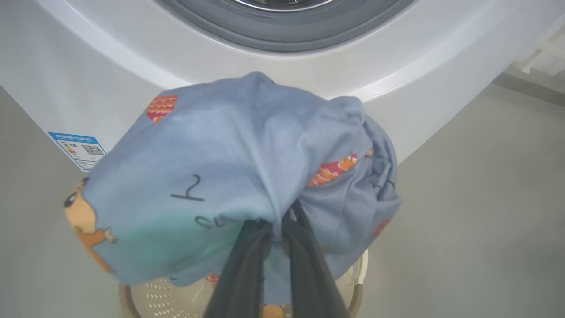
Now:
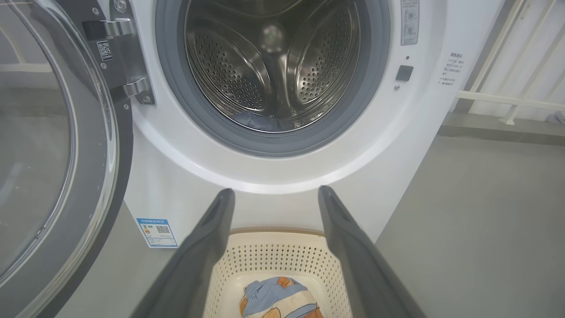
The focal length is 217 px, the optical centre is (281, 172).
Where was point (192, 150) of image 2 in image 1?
[112, 18]
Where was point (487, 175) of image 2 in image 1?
[491, 124]
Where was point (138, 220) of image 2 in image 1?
[52, 134]
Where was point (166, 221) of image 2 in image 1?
[94, 140]
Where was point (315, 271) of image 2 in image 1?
hidden
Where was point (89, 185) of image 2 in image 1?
out of view
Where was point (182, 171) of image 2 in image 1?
[97, 58]
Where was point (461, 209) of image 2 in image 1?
[460, 158]
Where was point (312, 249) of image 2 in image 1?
hidden
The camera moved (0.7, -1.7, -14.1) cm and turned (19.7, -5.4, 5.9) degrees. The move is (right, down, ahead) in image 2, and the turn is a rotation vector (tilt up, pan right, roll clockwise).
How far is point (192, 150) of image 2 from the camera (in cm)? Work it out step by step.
Match in image 1: (112, 18)
Lens distortion: too large to triangulate
Estimated depth ≈ 39.6 cm
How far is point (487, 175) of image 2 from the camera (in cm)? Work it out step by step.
Match in image 1: (491, 124)
Lens distortion: too large to triangulate
Estimated depth ≈ 97.1 cm
